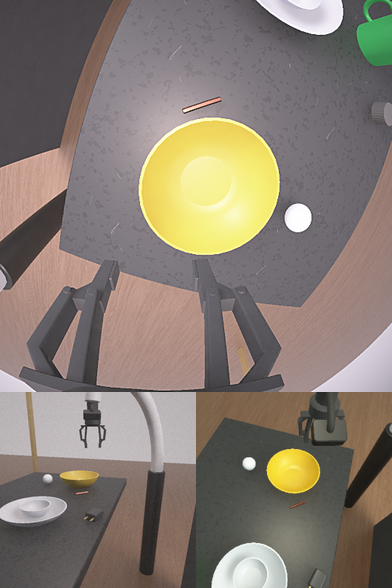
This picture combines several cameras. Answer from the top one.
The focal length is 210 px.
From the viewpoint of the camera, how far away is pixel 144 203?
0.760 ft

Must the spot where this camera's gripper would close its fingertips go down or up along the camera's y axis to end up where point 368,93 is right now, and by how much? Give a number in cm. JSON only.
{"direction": "up", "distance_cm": 22.2}

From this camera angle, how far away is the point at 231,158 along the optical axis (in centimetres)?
26.9

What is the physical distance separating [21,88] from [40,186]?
59.5 centimetres

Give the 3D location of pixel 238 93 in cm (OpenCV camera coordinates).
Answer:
(5.7, -12.8, 24.8)

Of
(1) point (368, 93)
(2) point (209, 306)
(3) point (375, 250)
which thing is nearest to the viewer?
(2) point (209, 306)

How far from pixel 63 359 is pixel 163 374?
1.039m

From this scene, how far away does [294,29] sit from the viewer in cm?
22.1

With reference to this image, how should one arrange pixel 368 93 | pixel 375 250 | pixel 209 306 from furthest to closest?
1. pixel 375 250
2. pixel 368 93
3. pixel 209 306

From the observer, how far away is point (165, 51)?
0.219m

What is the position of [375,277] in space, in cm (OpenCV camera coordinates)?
(177.6, 77.2, 147.0)

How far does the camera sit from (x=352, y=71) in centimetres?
24.8

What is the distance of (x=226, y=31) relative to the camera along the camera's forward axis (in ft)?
0.713

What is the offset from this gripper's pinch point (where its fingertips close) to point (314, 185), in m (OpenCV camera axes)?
(0.215, -0.061, 0.177)

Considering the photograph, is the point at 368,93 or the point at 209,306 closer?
the point at 209,306

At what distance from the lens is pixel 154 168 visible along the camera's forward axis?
0.781ft

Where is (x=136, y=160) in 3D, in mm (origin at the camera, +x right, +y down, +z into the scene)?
(-75, -45, 261)

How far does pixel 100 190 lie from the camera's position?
0.880ft

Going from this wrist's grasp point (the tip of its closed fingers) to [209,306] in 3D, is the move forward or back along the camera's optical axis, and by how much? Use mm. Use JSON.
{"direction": "back", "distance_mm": 39}

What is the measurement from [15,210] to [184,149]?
115.6cm

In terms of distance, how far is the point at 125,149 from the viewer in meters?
0.255

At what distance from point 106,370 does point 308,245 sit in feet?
7.439

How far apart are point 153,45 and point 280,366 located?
286.7cm

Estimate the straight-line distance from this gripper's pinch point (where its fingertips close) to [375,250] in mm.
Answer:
1988

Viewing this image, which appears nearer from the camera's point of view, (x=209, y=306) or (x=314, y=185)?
(x=209, y=306)

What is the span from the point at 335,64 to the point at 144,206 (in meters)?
0.353
